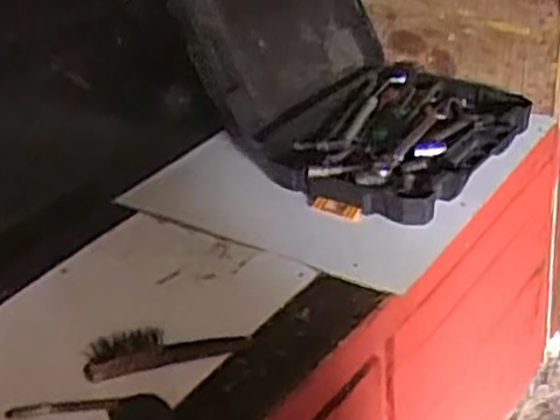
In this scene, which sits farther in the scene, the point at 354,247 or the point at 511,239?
the point at 511,239

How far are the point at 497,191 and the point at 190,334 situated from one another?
57.2cm

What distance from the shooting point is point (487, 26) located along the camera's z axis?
151.0 centimetres

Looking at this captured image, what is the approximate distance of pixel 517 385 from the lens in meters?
1.80

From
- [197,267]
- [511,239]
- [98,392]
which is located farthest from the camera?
[511,239]

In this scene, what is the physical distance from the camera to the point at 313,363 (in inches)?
41.55

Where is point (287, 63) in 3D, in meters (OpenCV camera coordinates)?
(0.015, -0.275, 1.541)

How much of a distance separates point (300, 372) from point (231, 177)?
49.5cm

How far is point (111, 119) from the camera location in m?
1.45

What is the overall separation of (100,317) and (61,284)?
0.08m

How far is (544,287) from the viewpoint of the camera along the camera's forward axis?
5.735 feet

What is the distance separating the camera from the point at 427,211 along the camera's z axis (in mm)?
1259

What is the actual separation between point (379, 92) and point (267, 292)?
50.3 centimetres

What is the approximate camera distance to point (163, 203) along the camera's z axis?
140.0 cm

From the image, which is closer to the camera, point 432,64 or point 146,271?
point 146,271

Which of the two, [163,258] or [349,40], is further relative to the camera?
[349,40]

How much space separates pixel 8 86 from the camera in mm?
1394

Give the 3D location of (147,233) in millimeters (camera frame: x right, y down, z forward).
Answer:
(-208, 38, 1314)

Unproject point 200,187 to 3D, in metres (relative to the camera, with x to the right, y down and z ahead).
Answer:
(-0.139, -0.040, 1.447)

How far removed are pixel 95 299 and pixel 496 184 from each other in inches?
26.56

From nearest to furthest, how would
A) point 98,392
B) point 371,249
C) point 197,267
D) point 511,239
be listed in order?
point 98,392
point 197,267
point 371,249
point 511,239

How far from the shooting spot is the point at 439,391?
1.56 meters

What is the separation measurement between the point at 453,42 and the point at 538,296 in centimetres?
58.6
